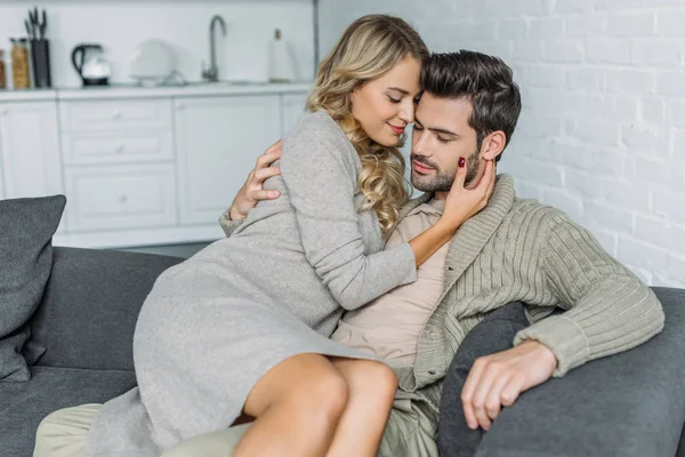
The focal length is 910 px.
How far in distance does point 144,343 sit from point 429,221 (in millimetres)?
749

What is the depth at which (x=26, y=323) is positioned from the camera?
236 cm

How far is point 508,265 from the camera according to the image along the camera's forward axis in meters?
2.00

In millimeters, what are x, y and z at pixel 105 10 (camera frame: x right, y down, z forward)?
(-1421, -1304, 5461)

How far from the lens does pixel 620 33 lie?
258cm

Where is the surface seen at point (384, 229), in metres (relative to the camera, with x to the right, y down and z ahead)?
(0.10, 0.00, 2.15)

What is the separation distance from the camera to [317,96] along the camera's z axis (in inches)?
85.2

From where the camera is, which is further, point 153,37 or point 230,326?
point 153,37

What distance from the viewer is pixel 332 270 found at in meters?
1.89

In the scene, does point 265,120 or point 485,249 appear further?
point 265,120

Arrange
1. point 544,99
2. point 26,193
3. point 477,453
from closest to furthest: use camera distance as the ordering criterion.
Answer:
point 477,453 < point 544,99 < point 26,193

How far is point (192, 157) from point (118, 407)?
338 centimetres

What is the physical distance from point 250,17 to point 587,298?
14.4 feet

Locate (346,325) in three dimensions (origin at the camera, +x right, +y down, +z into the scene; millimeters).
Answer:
(9, 219, 2062)

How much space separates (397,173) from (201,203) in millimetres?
3144

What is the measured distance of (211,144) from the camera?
515 cm

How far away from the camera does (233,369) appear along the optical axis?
1.67 meters

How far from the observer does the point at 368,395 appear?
1604mm

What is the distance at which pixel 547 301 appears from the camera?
6.53ft

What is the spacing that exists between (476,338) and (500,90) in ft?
2.03

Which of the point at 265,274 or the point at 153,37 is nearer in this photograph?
the point at 265,274

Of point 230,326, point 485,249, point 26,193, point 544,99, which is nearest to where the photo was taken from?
point 230,326

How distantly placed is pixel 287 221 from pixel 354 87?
0.38 m
